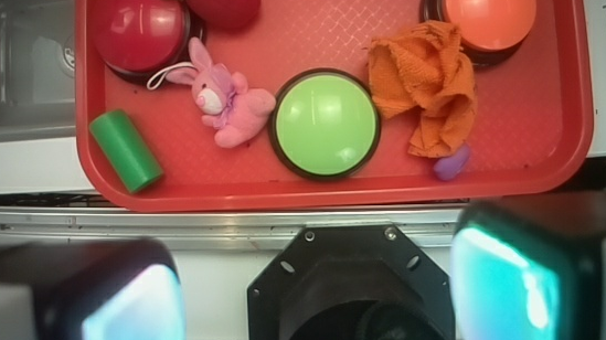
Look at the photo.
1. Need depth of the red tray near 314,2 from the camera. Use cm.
29.1 cm
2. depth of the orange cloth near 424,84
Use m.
0.247 m
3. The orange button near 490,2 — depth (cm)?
25.9 cm
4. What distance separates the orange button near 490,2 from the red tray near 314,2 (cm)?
13.3 cm
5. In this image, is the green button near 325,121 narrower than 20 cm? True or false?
true
